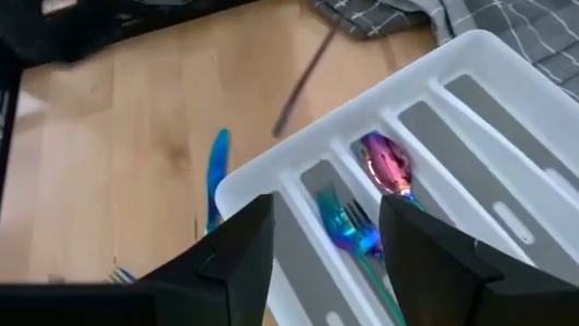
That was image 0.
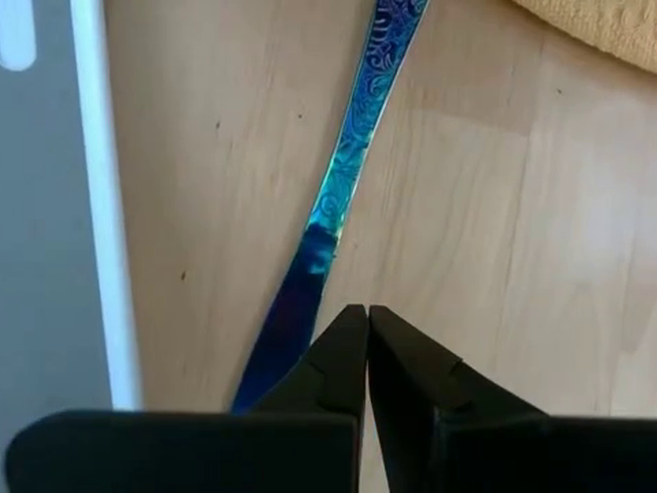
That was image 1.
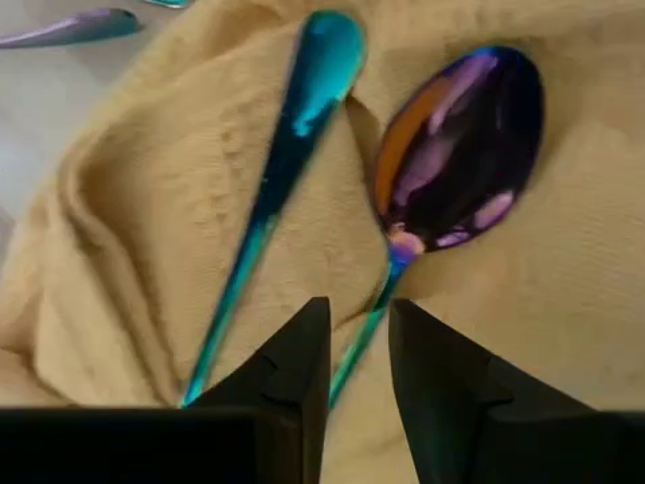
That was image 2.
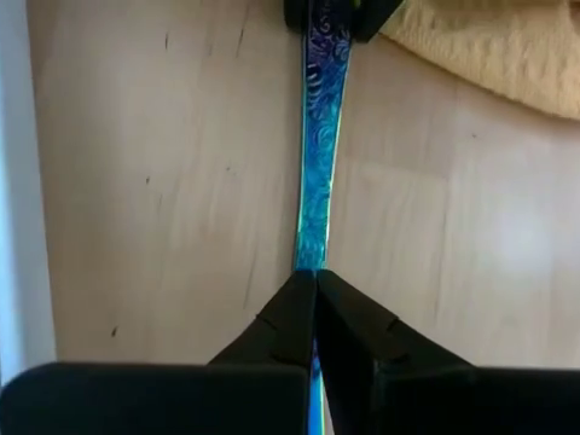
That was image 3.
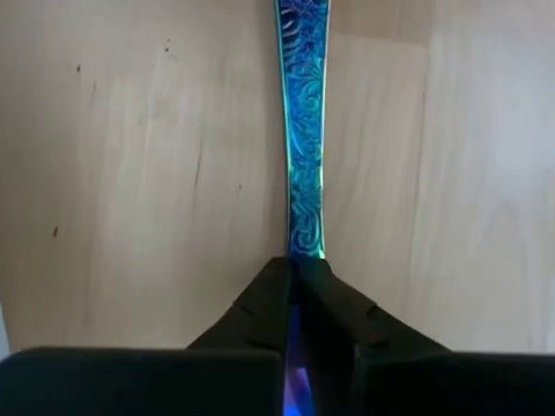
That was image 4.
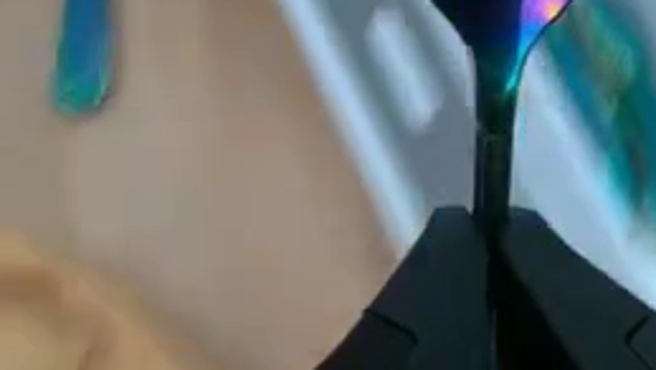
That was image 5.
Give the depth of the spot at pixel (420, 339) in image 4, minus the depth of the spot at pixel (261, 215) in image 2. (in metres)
-0.083 m

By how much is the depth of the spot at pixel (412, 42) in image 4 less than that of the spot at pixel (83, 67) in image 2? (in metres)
0.080 m

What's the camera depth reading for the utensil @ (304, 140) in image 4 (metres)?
around 0.097 m

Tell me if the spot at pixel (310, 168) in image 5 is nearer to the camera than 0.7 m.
yes

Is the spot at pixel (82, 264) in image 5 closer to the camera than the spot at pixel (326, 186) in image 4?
no

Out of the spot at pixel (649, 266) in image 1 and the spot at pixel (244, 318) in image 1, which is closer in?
the spot at pixel (244, 318) in image 1

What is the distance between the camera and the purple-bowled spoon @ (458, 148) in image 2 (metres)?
around 0.122 m

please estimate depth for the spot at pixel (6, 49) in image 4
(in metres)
around 0.088 m

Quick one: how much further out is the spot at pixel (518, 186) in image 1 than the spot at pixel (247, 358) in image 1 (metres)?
around 0.021 m

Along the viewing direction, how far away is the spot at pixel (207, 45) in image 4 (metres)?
around 0.094 m

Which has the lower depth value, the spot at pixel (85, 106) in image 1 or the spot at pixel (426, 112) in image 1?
the spot at pixel (85, 106) in image 1

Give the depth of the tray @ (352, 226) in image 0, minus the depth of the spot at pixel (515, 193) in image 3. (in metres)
0.157 m

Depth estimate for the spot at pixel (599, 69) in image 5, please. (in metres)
around 0.274 m

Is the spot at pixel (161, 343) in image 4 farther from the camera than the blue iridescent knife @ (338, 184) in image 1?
no

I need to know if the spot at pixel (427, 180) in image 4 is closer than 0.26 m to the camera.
yes

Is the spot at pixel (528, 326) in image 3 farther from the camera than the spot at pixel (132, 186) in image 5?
no

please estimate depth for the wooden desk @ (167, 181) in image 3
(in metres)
around 0.125 m

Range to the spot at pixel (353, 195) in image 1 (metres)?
around 0.146 m

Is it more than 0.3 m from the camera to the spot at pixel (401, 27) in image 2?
no

